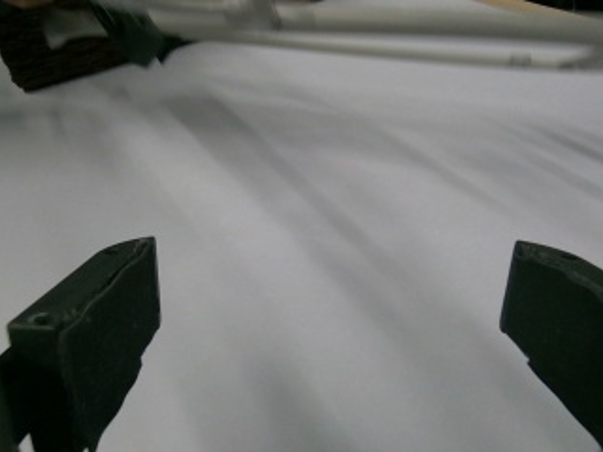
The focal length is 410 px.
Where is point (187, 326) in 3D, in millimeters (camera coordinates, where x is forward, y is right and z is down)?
(189, -53, 47)

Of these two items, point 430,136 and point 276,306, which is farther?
point 430,136

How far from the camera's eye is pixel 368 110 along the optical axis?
306 millimetres

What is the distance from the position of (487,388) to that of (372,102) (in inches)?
8.59

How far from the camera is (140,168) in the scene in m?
0.273

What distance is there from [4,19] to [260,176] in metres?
0.243

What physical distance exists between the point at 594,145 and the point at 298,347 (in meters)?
0.231

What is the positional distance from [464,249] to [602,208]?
0.085 m

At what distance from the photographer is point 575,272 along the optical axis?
8.0 cm

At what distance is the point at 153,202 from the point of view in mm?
250

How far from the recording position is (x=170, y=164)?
27.4 cm

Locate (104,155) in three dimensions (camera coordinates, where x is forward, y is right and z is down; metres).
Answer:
(0.285, -0.140, -0.050)

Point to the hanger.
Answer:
(455, 29)

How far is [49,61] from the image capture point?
0.338 metres

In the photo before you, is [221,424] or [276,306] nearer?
[221,424]

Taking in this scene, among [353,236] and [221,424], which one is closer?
[221,424]

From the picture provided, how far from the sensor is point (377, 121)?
29.5cm

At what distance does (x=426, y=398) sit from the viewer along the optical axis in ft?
0.532
